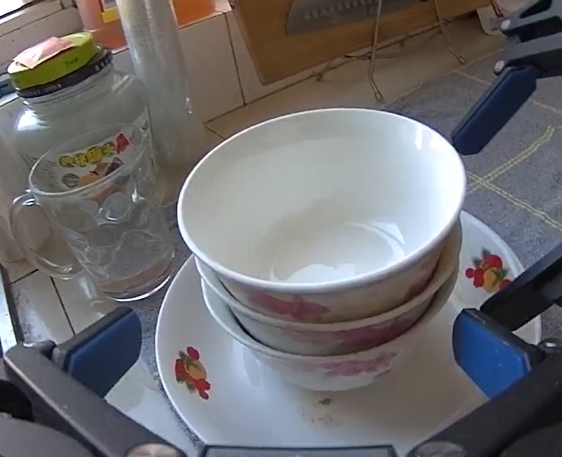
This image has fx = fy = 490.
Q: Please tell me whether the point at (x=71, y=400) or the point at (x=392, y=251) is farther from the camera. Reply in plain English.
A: Measured from the camera, the farther of the point at (x=71, y=400) and the point at (x=392, y=251) is the point at (x=392, y=251).
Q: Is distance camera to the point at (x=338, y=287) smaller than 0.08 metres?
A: no
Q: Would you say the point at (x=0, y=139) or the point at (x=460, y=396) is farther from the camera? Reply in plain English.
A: For the point at (x=0, y=139) versus the point at (x=460, y=396), the deeper object is the point at (x=0, y=139).
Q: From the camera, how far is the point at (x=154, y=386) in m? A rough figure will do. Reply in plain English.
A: The point at (x=154, y=386) lies at roughly 0.26 metres from the camera.
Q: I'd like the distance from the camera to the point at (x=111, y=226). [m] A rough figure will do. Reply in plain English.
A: Seen from the camera, the point at (x=111, y=226) lies at a depth of 0.28 metres.
